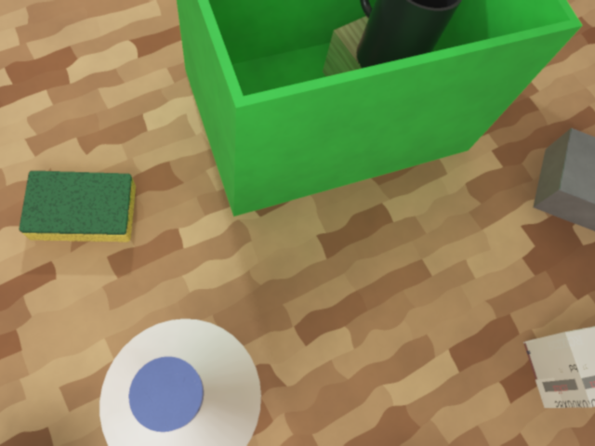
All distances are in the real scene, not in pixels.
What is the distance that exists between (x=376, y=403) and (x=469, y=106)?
0.31m

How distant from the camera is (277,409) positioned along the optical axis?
0.51 m

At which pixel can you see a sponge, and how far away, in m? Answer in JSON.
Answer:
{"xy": [78, 206], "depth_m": 0.525}

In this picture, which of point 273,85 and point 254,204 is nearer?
point 254,204

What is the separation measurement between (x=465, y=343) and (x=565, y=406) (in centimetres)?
10.7

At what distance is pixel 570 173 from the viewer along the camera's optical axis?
0.58 metres

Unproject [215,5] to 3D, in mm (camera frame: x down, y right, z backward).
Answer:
(-227, -86, -537)

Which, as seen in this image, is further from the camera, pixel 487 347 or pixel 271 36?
pixel 271 36

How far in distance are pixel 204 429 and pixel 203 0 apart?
311 mm

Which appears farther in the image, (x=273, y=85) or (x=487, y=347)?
(x=273, y=85)

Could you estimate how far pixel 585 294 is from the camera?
0.59 m

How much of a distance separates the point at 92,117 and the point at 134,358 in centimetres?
41.0

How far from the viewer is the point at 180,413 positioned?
0.21m

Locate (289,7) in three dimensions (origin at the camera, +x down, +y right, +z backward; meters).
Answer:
(-0.241, -0.009, -0.581)

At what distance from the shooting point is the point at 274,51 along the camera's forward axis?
0.65m

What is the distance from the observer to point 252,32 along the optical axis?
59.8cm

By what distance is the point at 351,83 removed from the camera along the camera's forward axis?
1.288ft

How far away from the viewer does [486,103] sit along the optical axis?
1.710 feet
